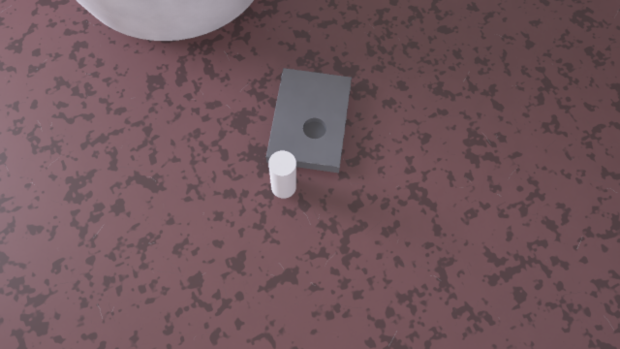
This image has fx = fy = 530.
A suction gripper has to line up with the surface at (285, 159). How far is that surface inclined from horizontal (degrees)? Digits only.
0
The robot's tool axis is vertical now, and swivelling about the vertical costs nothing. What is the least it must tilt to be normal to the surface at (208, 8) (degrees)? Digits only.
78
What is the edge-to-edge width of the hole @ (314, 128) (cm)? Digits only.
2
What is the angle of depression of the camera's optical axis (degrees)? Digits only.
68
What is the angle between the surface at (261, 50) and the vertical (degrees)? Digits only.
90
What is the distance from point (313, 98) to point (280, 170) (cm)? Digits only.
10
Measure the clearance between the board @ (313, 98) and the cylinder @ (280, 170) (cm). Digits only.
1
